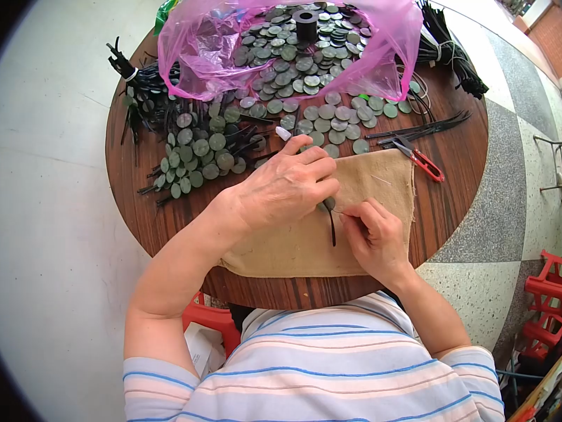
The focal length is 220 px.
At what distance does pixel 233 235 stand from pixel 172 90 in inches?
9.19

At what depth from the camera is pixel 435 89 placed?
270 mm

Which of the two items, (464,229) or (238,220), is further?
(464,229)

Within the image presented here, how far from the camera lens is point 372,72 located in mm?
235

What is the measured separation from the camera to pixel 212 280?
33.6 cm

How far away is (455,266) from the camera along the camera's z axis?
847mm

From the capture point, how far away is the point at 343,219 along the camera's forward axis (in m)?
0.273

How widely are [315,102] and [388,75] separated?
125 mm

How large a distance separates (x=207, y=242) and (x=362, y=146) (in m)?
0.248

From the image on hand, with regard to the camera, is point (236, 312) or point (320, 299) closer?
point (320, 299)

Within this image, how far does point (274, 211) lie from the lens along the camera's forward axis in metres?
0.229

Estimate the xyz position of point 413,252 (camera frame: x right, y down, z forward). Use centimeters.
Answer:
(20.2, 6.5, 28.3)

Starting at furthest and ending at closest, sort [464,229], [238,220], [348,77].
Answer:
[464,229] → [348,77] → [238,220]

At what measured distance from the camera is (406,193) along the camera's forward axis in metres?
0.281

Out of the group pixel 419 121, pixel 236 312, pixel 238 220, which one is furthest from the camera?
pixel 236 312

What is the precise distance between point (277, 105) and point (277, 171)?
14.7 centimetres

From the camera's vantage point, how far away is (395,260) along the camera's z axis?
0.231 meters

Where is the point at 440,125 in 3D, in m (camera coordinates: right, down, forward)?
(0.263, -0.143, 0.267)

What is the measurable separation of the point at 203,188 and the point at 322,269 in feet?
0.738

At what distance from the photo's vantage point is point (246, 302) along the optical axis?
1.072 ft

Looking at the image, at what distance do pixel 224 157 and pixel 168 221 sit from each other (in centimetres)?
16.3

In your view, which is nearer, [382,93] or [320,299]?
[382,93]

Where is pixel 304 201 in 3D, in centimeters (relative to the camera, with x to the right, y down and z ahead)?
(2.4, -1.0, 22.6)
